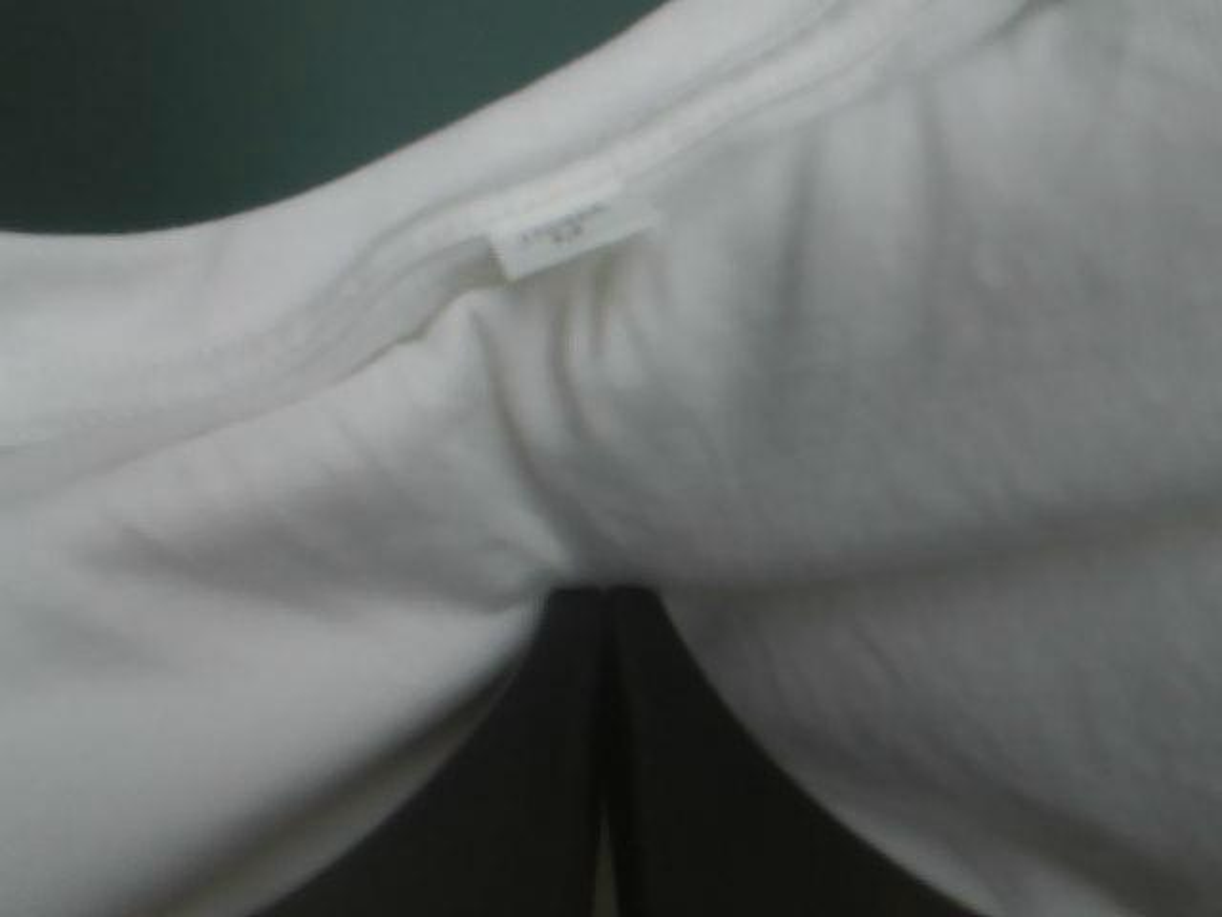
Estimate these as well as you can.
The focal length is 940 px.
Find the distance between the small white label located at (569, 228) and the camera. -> 4.6 inches.
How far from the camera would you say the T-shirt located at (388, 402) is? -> Looks like 4.3 inches.
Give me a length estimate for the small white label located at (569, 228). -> My estimate is 0.8 inches.
